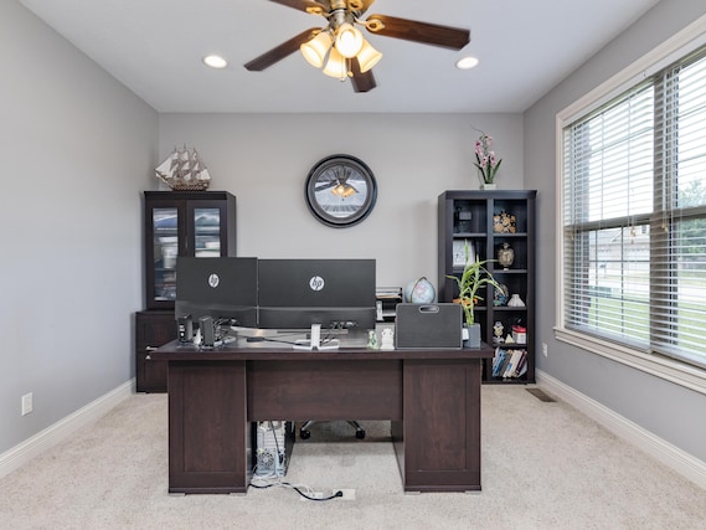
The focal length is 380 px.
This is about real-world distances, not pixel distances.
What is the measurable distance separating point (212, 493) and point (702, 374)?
2681 millimetres

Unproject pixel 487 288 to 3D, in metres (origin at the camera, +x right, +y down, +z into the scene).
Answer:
(1.34, 0.24, 3.77)

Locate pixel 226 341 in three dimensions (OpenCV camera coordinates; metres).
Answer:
(-0.70, 0.42, 2.07)

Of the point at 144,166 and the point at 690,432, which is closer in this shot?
the point at 690,432

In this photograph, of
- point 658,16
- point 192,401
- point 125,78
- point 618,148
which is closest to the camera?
point 192,401

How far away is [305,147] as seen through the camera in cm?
403

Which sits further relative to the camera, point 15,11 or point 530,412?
point 530,412

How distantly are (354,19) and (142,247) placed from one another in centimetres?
300

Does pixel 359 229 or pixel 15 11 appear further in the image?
pixel 359 229

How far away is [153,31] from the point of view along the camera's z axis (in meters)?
2.57

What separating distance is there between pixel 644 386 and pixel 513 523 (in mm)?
1397

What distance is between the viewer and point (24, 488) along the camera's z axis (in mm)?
2038

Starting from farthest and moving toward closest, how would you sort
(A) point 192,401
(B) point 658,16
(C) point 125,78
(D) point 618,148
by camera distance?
(C) point 125,78 > (D) point 618,148 > (B) point 658,16 > (A) point 192,401

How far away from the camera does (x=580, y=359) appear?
10.1ft

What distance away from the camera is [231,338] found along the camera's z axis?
84.1 inches

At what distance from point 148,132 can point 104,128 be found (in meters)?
0.71

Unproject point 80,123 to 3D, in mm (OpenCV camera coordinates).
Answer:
(-2053, -1064, 2820)

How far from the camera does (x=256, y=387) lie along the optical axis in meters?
2.01

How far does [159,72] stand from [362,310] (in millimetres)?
2741

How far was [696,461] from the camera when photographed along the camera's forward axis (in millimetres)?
2068

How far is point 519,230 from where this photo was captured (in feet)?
12.8

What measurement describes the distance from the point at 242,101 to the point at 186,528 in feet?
11.3

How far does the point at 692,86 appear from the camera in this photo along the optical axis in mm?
2160
